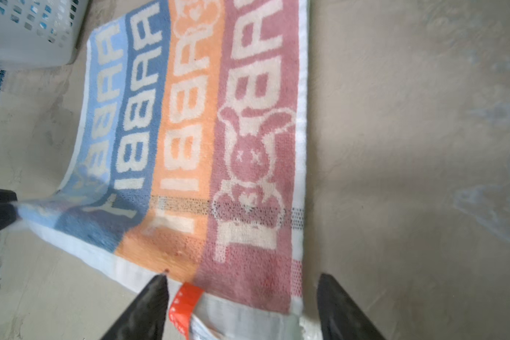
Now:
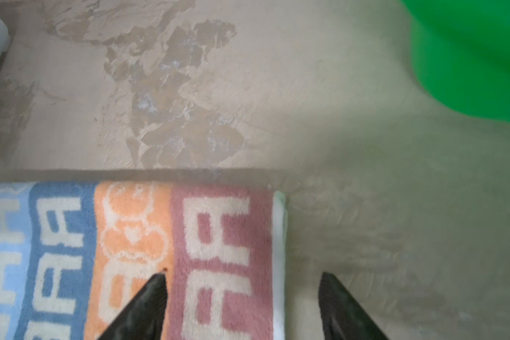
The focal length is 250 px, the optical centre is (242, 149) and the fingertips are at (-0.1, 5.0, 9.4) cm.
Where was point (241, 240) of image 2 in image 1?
out of view
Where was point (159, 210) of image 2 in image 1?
out of view
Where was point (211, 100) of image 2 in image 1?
out of view
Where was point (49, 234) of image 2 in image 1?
[139, 41]
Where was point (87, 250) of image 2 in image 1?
[165, 40]
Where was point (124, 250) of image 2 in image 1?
[189, 27]
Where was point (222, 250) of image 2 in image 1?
out of view
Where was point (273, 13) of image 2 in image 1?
out of view
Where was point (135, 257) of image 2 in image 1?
[197, 28]
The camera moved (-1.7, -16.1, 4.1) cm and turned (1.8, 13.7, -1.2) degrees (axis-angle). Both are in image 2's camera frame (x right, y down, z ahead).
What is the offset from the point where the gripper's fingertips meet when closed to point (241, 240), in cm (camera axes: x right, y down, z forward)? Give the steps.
Match in image 1: out of view, so can't triangulate
Depth ≈ 14.0 cm
Right of the camera ≈ 0.0 cm
Down from the camera ≈ 4.8 cm
Offset = (right, down, depth) − fingertips = (0.0, 4.8, 14.0) − (-0.1, 5.0, 9.4) = (0.1, -0.2, 4.6) cm
Between the fingers? no
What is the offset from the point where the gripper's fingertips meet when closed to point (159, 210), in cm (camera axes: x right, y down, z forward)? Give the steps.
Match in image 1: out of view, so can't triangulate
Depth ≈ 15.8 cm
Right of the camera ≈ -5.3 cm
Down from the camera ≈ 3.6 cm
Offset = (right, down, depth) − fingertips = (-5.3, 3.6, 15.8) − (-0.1, 5.0, 9.4) = (-5.2, -1.4, 6.4) cm
Between the fingers? no
